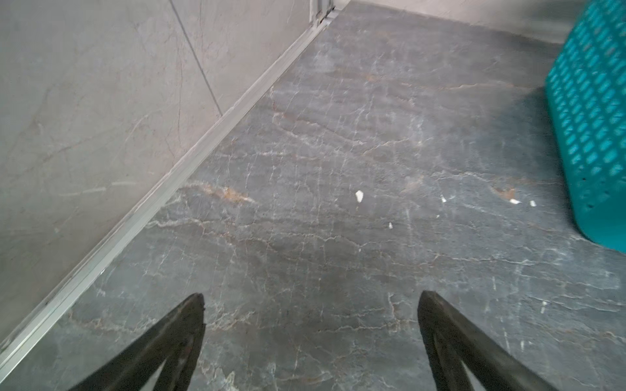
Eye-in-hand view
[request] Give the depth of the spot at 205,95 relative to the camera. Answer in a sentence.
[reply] It's about 0.265 m away.
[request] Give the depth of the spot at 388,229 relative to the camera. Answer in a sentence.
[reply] It's about 0.174 m away.
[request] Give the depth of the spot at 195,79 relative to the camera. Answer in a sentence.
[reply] It's about 0.247 m away.
